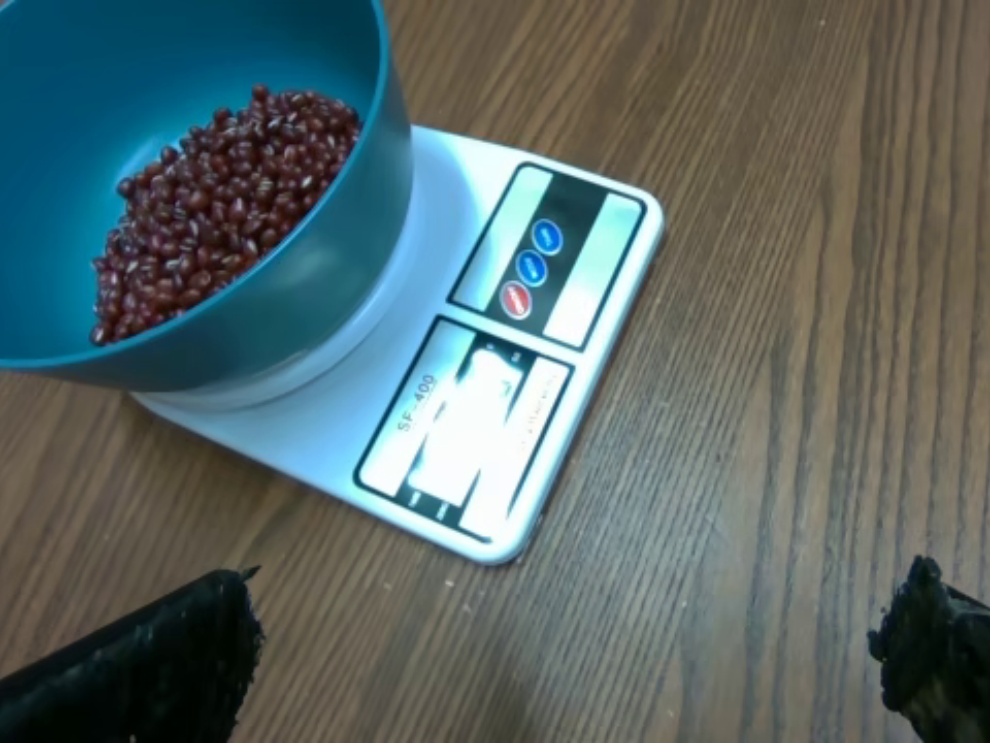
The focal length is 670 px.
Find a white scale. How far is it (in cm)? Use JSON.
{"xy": [419, 415], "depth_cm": 23.6}
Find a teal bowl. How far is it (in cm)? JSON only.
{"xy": [79, 81], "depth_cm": 25.0}
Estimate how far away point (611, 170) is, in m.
0.287
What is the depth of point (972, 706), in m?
0.080
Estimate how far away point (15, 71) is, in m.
0.236
